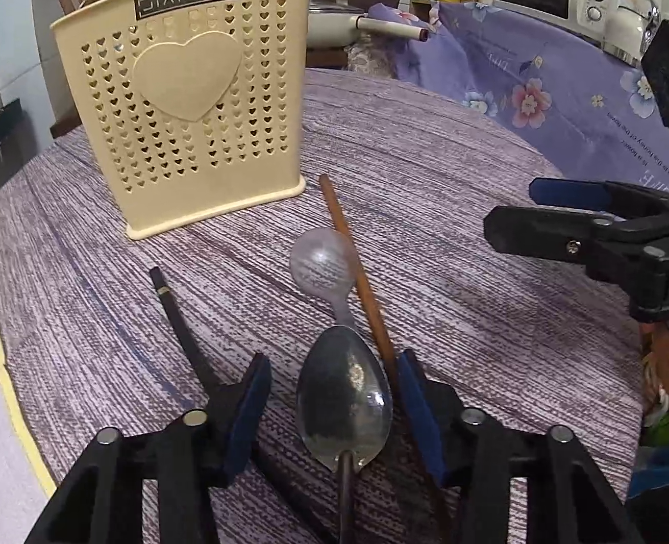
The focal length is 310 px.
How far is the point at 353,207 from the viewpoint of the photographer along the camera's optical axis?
20.5 cm

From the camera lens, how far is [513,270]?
6.80 inches

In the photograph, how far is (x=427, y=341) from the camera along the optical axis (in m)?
0.140

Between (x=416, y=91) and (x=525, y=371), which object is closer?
(x=525, y=371)

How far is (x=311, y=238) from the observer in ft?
0.528

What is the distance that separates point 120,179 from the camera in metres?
0.147

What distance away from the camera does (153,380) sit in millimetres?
119

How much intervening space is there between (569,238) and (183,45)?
18.3 cm

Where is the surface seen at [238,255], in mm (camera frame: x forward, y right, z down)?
(171, -55, -9)

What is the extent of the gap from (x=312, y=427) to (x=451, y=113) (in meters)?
0.407

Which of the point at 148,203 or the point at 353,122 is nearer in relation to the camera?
the point at 148,203

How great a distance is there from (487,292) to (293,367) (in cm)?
11.1

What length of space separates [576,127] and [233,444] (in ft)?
2.848

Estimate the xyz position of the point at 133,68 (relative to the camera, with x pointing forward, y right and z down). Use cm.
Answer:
(10.5, -9.8, -10.1)

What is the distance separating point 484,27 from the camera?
0.695m

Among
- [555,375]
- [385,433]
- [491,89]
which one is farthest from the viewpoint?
[491,89]

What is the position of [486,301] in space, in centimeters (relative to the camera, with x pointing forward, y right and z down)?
(15.6, 8.3, 1.6)

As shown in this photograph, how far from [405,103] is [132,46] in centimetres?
35.2

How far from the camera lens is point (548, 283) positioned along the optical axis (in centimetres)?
16.6

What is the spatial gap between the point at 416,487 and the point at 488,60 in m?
1.093

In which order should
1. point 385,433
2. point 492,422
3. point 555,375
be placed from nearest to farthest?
point 492,422 → point 385,433 → point 555,375

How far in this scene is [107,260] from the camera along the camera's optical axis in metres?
0.167

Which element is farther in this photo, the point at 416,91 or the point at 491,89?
the point at 491,89
